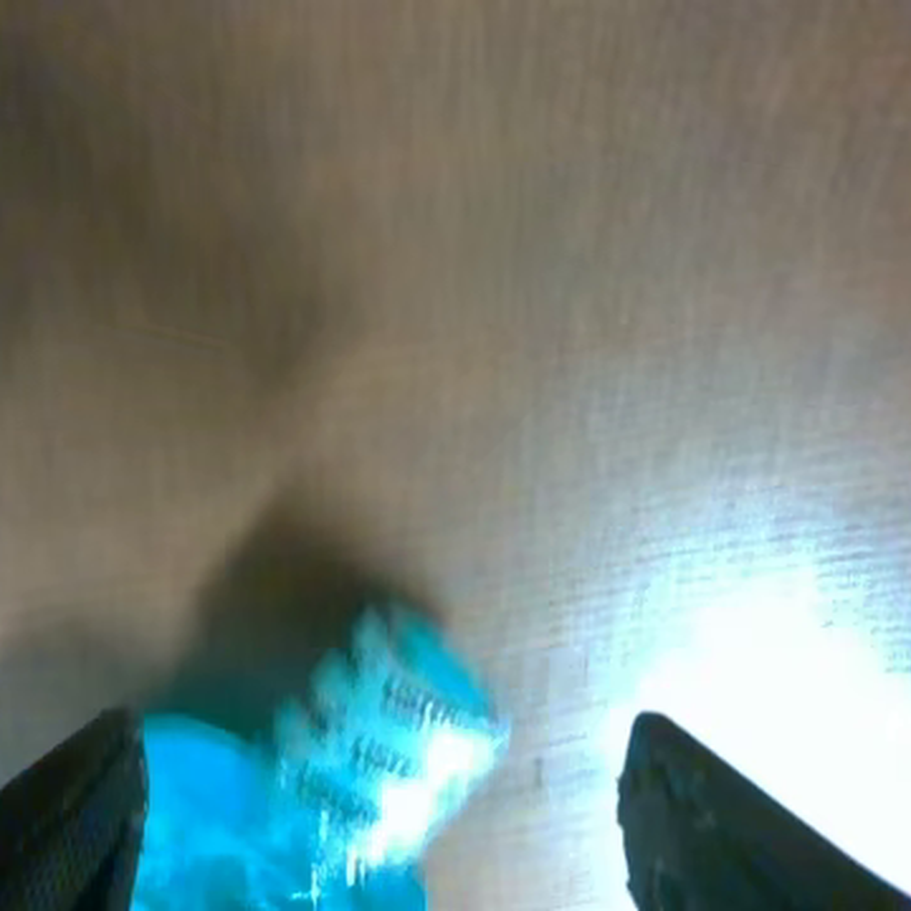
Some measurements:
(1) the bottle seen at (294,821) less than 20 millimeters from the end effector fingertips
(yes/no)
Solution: no
